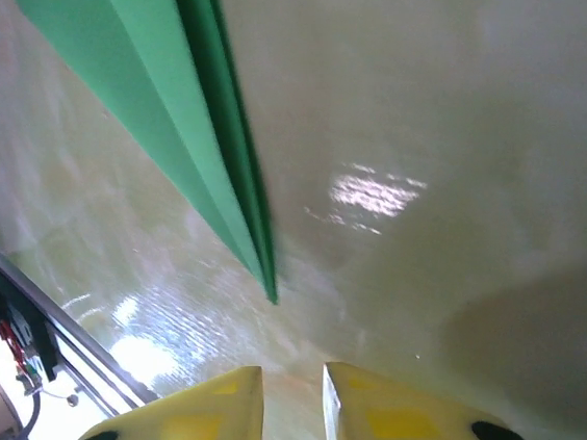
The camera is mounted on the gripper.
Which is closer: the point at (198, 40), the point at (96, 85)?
The point at (198, 40) is nearer the lens.
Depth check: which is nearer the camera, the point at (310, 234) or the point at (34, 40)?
The point at (310, 234) is nearer the lens.
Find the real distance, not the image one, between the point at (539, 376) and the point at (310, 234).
5 centimeters or so.
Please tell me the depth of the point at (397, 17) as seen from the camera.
Around 6 centimeters.
